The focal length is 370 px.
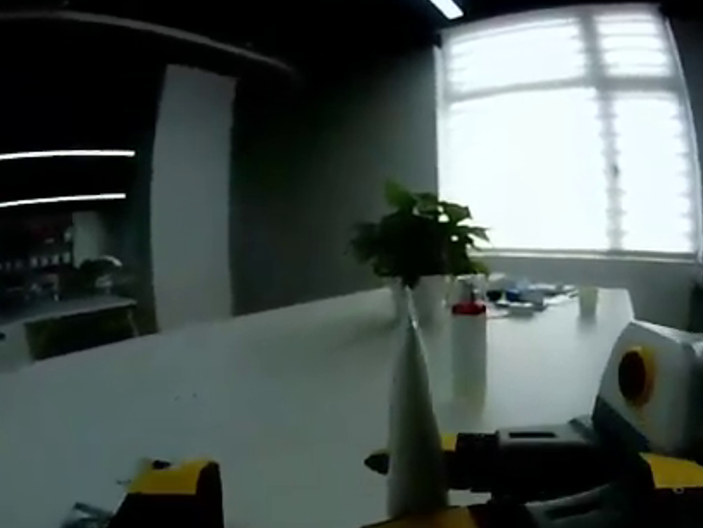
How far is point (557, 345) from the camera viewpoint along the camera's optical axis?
2.122ft

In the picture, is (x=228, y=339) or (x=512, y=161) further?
(x=512, y=161)

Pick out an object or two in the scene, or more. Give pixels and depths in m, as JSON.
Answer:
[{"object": "potted plant", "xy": [419, 249], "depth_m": 0.892}, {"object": "red cap", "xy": [469, 309], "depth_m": 0.432}]

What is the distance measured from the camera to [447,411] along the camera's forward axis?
0.424 m

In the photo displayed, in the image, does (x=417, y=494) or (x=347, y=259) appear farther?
(x=347, y=259)

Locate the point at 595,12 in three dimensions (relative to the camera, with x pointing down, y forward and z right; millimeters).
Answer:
(-1808, 1644, 1523)

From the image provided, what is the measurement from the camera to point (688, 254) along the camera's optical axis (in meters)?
1.443

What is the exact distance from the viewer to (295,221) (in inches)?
132.68

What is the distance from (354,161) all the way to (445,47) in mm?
1174

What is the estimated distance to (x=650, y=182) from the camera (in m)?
1.584

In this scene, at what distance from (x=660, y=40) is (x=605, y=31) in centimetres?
39.3

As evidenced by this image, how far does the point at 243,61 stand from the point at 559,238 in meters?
2.897

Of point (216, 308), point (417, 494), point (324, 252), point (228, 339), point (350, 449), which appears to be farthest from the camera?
point (324, 252)

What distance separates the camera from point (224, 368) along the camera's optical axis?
65.4cm

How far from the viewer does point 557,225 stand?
1.989 meters

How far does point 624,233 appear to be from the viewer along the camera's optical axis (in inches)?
67.57

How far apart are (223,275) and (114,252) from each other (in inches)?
106.07

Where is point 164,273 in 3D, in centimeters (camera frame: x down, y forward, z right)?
(3.9, 253.1, -143.7)
